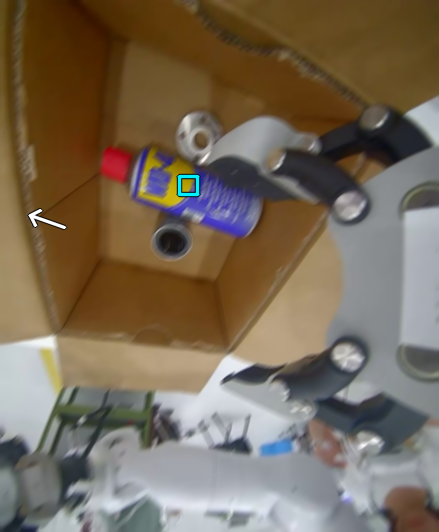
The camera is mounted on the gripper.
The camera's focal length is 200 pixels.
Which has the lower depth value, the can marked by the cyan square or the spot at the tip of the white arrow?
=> The spot at the tip of the white arrow is nearer.
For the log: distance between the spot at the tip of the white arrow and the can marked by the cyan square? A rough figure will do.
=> approx 0.15 m
